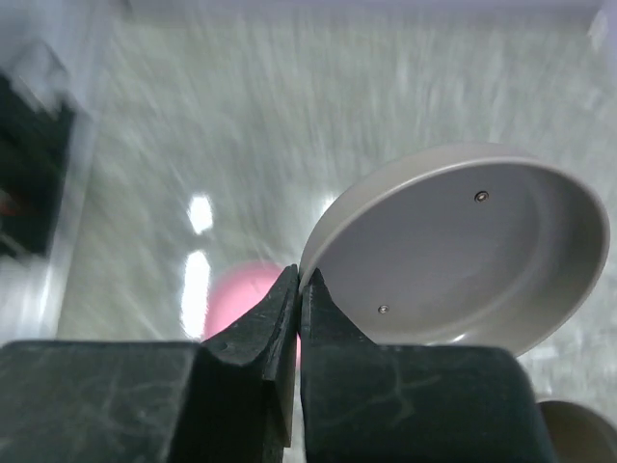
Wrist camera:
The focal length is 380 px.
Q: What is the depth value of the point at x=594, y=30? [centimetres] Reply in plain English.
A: The point at x=594, y=30 appears at a camera distance of 54.9cm.
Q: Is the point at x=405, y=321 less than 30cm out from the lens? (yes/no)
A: yes
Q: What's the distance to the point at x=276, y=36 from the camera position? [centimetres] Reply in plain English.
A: In camera coordinates, the point at x=276, y=36 has a depth of 52.0cm.
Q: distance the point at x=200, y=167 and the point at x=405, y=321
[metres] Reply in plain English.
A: The segment joining the point at x=200, y=167 and the point at x=405, y=321 has a length of 0.357m.
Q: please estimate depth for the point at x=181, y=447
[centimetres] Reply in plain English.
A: The range from the camera to the point at x=181, y=447 is 3.2cm.
